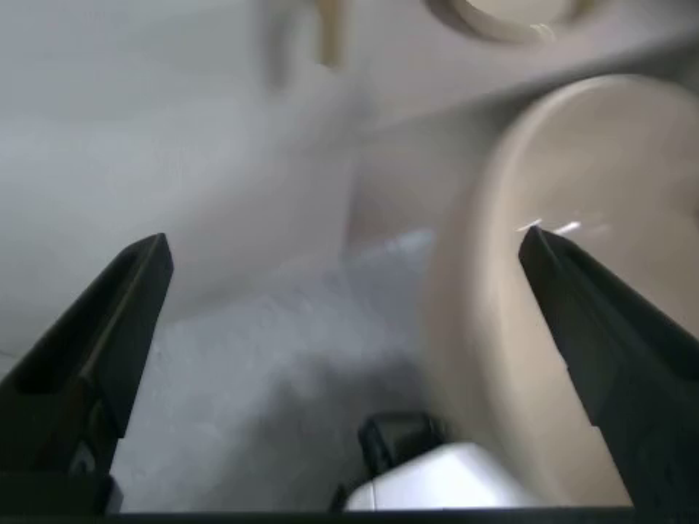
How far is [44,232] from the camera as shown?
0.952 ft

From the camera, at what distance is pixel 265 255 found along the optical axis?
19.58 inches

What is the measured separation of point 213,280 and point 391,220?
0.834 ft

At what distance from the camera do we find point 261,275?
0.552 meters

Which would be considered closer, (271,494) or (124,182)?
(124,182)

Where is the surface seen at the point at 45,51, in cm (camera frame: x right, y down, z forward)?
(-11.8, -8.2, 17.7)

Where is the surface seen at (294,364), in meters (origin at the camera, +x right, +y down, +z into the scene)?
(-0.082, 0.150, 0.692)

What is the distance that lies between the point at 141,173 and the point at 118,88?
0.076 m

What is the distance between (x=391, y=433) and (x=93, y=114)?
1.291 feet

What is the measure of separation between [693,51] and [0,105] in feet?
1.902

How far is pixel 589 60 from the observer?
41.3 centimetres

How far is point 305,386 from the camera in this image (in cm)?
68.5

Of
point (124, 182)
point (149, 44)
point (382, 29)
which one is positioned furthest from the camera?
point (382, 29)

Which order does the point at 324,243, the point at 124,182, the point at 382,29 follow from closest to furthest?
the point at 124,182
the point at 382,29
the point at 324,243

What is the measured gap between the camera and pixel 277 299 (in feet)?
2.356

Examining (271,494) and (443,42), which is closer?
(443,42)

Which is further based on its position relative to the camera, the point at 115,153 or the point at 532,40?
the point at 532,40

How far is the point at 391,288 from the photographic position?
742mm

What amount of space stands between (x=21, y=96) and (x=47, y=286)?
0.217 metres

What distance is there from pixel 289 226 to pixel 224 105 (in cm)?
20.5

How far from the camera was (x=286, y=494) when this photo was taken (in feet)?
2.102

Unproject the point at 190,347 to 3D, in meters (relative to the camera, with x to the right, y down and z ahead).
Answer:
(-0.234, 0.124, 0.680)

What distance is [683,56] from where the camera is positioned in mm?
499
